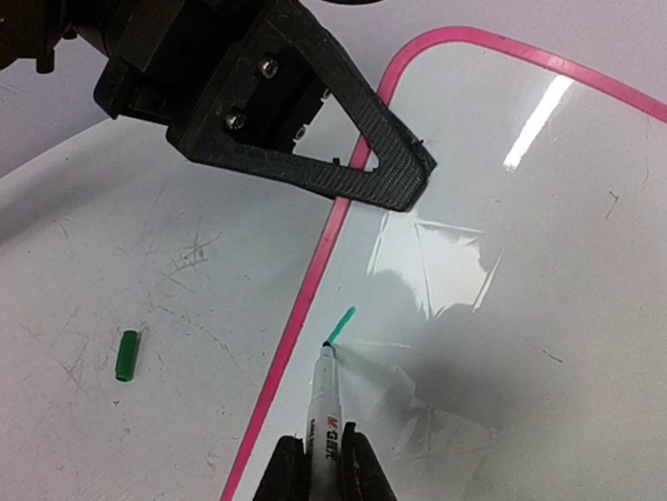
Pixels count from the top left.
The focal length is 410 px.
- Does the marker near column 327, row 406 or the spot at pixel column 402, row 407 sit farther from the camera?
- Farther: the spot at pixel column 402, row 407
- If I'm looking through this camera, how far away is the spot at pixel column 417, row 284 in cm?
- Somewhere near 12.9 centimetres.
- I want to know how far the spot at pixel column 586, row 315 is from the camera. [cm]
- I'd say 10.8 centimetres.
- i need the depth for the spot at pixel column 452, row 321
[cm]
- 12.6 centimetres from the camera.
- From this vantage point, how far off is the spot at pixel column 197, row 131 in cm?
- 12.5 centimetres or so.
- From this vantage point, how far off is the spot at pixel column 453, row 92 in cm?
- It's roughly 11.7 centimetres from the lens.
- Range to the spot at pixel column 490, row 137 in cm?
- About 11.5 centimetres from the camera.
